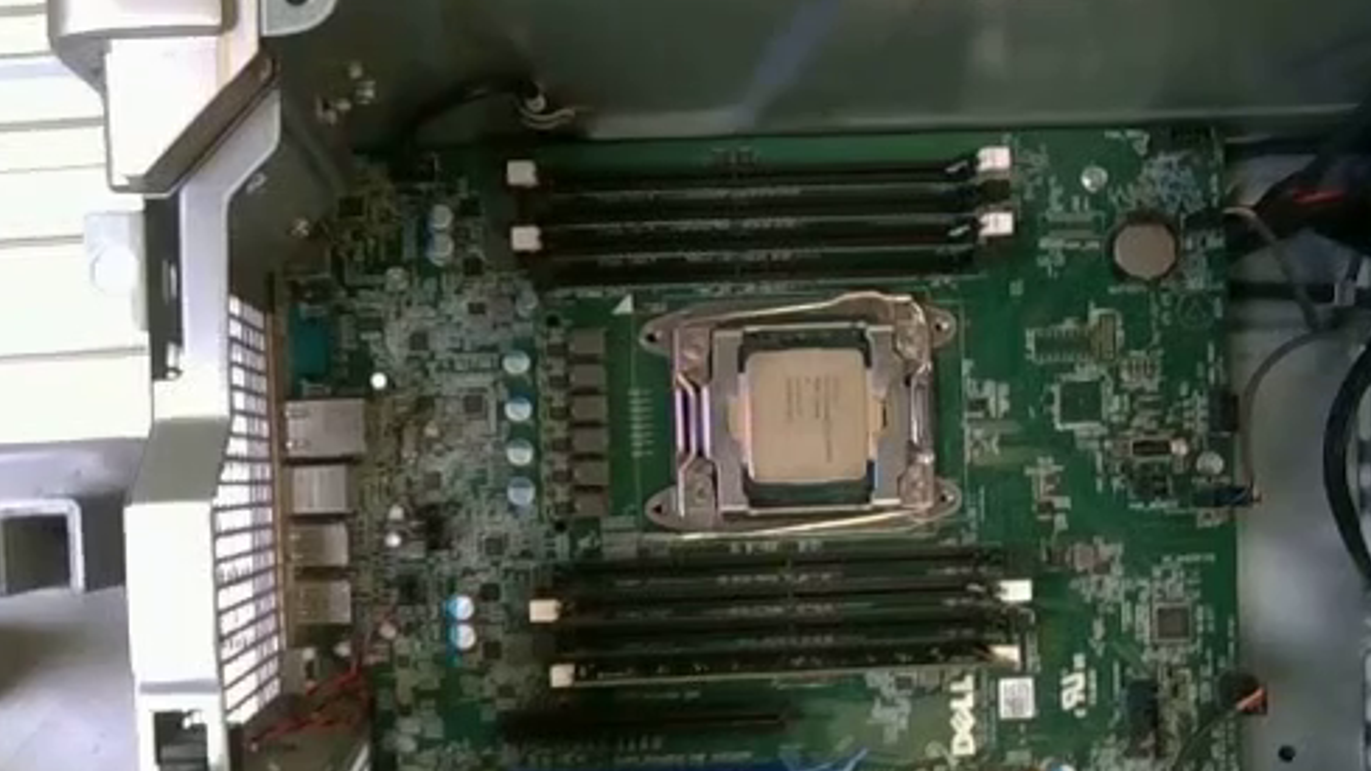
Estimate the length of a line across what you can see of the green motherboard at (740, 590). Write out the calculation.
Real size ≈ 28.7 cm
Opposite edges: (348, 597), (1233, 583)
Size in pixels = sqrt((1233 - 348)^2 + (597 - 583)^2) = 885 px
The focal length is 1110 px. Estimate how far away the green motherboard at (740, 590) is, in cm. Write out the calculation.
Depth = focal length * real size / size in pixels = 1110 * 28.7 / 885 = 36.0 cm
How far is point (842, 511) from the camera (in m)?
0.354
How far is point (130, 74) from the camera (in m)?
0.211
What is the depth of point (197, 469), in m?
0.214
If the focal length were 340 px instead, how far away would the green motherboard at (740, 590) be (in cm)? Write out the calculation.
Depth = focal length * real size / size in pixels = 340 * 28.7 / 885 = 11.0 cm
